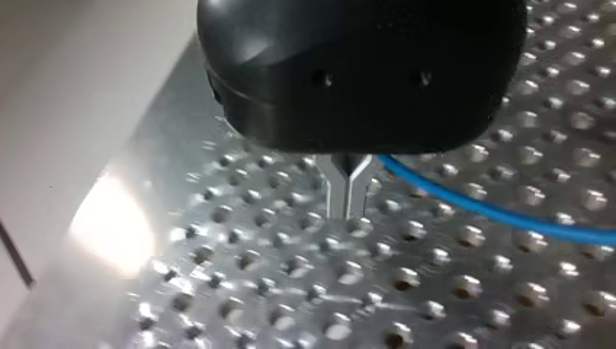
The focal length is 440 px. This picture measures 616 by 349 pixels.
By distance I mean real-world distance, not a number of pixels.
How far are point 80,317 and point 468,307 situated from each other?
0.147 meters

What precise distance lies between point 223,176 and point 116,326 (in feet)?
0.249

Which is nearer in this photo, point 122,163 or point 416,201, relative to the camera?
point 416,201

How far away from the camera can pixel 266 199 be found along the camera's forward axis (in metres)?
0.192

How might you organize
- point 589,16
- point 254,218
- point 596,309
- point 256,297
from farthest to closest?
1. point 589,16
2. point 254,218
3. point 256,297
4. point 596,309

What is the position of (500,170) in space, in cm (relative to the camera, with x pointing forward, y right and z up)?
(17.7, 7.5, 0.7)

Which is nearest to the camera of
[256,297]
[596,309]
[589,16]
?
[596,309]

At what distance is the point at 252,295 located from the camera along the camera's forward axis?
0.166m

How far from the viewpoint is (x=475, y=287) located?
151mm

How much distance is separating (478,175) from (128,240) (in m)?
0.151

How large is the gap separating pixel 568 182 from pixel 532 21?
102 mm

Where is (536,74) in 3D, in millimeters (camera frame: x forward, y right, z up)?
(203, 103, 52)

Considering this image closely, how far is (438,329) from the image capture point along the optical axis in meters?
0.145

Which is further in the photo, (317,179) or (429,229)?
(317,179)

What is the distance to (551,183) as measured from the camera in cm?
16.8

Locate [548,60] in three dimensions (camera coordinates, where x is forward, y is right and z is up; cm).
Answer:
(20.7, 11.0, 6.0)

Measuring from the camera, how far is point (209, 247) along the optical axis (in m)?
0.183

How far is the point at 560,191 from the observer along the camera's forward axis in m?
0.166

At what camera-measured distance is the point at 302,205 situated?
187 millimetres

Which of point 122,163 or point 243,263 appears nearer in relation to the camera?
point 243,263

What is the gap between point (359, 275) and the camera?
6.38 inches

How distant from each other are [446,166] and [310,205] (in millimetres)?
59
